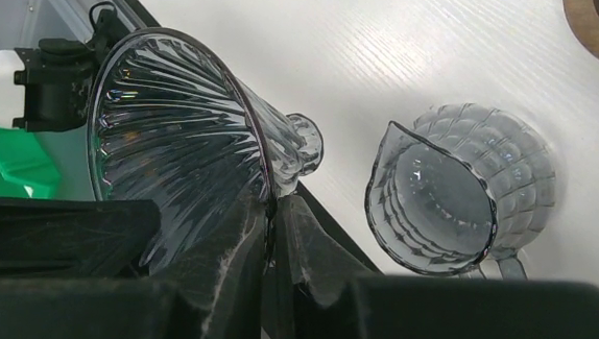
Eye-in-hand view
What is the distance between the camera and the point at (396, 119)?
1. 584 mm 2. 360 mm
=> 2
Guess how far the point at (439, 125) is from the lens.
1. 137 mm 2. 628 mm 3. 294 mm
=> 3
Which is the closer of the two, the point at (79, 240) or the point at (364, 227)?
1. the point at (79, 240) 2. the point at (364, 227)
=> 1
